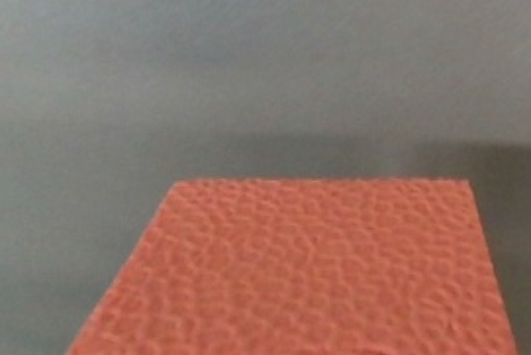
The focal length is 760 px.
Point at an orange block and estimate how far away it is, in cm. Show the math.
Pixel: (287, 326)
Edge pixels: (81, 332), (508, 329)
Apparent size = sqrt((508 - 81)^2 + (332 - 329)^2) = 427 px
True size ≈ 6.3 cm
Depth = focal length * true size / apparent size = 760 * 6.3 / 427 = 11.2 cm
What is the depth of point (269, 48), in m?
0.227
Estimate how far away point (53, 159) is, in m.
0.264
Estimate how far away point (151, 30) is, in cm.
23.9
